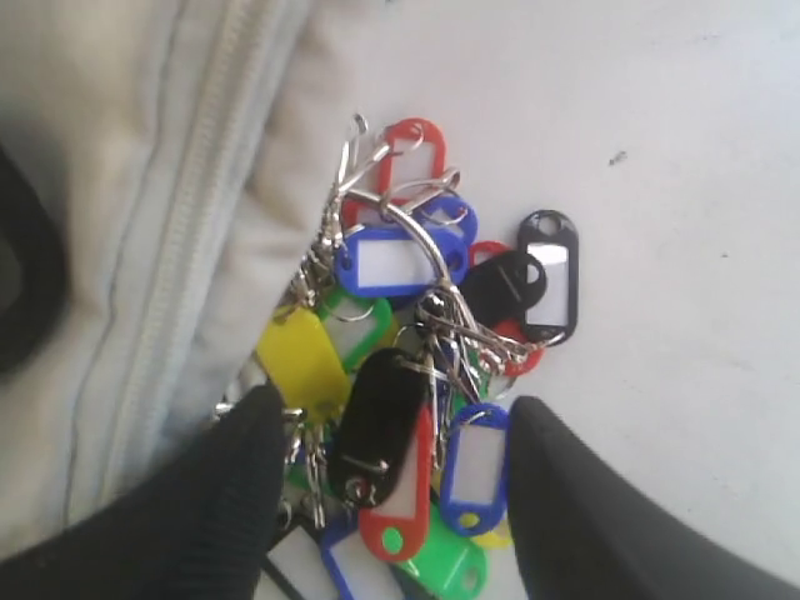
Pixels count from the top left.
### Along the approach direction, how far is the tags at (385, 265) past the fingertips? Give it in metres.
0.083 m

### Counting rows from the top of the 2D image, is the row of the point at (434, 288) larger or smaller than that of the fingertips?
smaller

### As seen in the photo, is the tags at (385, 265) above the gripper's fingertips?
yes

